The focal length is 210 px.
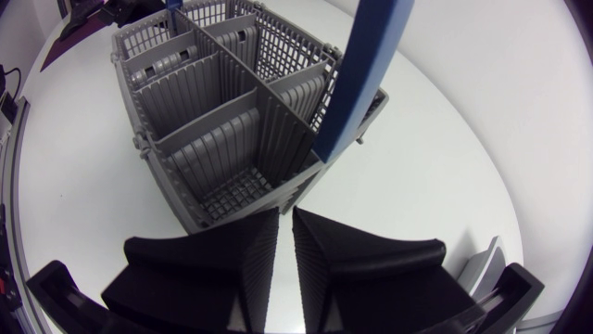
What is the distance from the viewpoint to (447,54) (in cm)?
34.8

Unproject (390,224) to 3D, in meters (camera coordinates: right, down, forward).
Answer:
(0.120, 0.080, 0.217)

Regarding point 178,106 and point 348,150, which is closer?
point 178,106

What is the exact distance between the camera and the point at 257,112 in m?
0.146

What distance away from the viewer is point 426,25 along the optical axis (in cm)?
35.3

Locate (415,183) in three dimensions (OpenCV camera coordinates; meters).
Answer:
(0.176, 0.037, 0.252)

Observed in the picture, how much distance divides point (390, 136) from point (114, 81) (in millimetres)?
449

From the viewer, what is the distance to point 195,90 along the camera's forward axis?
161 mm

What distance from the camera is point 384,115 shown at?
30.2cm

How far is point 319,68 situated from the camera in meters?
0.162

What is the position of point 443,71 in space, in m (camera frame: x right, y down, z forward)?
(0.381, -0.207, 0.383)

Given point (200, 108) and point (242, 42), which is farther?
point (242, 42)

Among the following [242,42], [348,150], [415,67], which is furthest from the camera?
[415,67]

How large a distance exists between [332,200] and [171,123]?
0.582 feet

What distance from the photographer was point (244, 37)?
0.200m

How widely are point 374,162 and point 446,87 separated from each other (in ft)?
1.195

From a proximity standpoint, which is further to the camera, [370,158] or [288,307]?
[370,158]

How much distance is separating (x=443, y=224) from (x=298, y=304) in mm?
224

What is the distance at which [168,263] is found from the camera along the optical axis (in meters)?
0.037

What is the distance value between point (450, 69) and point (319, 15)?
14.08 inches

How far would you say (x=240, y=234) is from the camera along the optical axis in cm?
6.3

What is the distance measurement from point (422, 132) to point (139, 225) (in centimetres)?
42.1

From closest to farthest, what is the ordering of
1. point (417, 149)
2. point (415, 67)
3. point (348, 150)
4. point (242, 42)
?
point (242, 42) → point (348, 150) → point (417, 149) → point (415, 67)
